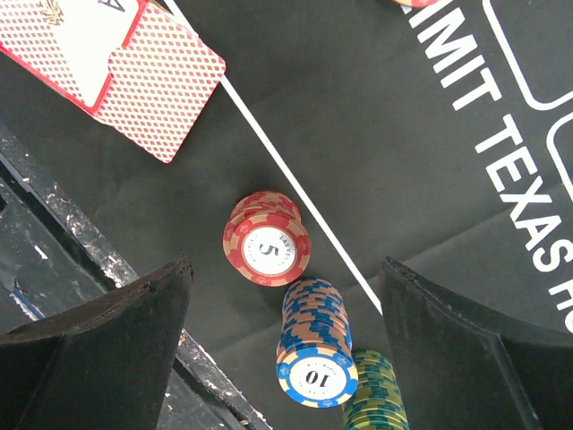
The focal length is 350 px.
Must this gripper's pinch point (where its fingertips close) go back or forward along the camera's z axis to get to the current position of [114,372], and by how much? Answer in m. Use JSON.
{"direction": "back", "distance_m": 0.066}

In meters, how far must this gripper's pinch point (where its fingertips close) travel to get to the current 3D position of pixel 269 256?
0.027

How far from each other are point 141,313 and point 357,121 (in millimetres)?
146

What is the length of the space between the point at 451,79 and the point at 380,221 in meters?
0.085

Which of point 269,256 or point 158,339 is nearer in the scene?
point 158,339

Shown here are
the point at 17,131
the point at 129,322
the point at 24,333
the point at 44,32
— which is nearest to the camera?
the point at 24,333

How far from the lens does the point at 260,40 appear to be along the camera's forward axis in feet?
0.599

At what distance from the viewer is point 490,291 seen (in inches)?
8.64

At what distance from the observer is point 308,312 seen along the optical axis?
0.645ft

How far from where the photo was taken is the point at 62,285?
262 millimetres

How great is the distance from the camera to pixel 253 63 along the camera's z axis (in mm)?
187

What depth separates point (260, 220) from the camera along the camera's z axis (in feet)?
0.558

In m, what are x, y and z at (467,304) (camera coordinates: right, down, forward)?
(0.048, 0.023, 0.093)

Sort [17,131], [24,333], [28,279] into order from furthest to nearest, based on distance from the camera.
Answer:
[28,279] > [17,131] > [24,333]

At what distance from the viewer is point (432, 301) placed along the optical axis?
9.5 centimetres

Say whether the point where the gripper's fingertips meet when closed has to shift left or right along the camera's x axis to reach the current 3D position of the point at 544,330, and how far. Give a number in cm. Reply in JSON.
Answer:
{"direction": "right", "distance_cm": 5.7}

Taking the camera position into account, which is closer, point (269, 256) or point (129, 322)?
point (129, 322)

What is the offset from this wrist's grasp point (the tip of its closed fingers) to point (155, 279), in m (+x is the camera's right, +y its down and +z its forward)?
(-0.041, 0.000, -0.036)

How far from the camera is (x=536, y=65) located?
172mm

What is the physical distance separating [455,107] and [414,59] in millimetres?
33

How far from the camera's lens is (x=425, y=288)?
4.12 inches

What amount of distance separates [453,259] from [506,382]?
16.4 cm

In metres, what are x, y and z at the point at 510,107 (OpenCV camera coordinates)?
(0.116, -0.057, 0.180)

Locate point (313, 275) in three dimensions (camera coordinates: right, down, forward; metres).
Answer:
(0.017, 0.037, 0.230)

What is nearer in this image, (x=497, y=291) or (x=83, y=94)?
(x=83, y=94)

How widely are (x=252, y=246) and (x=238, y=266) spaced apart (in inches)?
0.56

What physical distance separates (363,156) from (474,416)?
0.480ft
